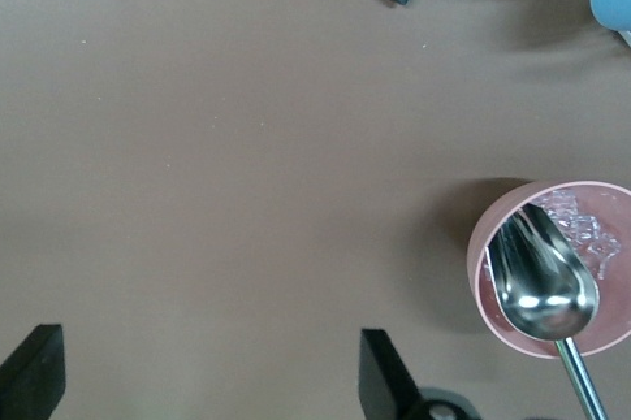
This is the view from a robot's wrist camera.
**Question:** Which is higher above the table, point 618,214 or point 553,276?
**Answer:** point 553,276

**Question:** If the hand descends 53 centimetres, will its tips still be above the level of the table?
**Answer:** no

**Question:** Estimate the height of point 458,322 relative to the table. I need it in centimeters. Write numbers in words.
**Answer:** zero centimetres

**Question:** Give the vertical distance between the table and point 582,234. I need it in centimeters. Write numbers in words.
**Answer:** three centimetres

